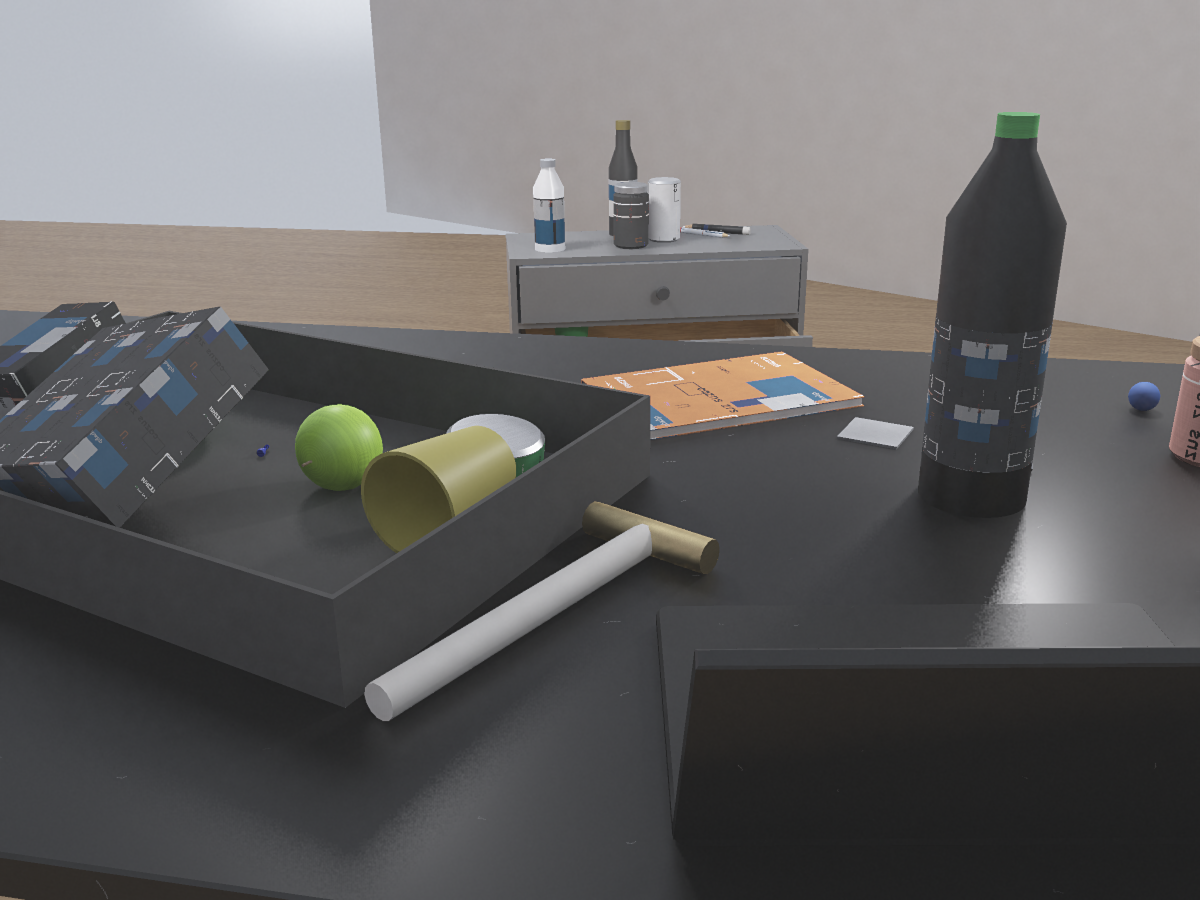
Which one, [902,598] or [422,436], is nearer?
[902,598]

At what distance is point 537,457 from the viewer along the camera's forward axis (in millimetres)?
965

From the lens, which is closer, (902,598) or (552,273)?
(902,598)

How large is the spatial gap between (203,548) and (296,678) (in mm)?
223

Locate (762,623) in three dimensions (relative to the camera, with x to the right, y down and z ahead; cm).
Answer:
(10.7, 11.4, 74.8)

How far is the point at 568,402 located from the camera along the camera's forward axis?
40.13 inches

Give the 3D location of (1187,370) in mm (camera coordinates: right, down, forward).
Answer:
(517, -70, 998)

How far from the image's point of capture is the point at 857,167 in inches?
173.17

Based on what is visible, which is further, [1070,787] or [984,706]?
[1070,787]

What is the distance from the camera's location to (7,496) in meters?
0.797

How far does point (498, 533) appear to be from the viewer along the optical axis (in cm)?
80.3

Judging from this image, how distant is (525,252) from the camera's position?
7.333 feet

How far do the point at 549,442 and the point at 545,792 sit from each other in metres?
0.474

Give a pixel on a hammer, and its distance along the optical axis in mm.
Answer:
[541, 603], 758 mm

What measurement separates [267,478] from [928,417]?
570 millimetres

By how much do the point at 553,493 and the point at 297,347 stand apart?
1.431 feet

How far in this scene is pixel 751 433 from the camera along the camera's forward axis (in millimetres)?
1097

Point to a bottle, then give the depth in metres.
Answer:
[993, 330], 0.862 metres

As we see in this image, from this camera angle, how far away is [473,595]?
0.789 m
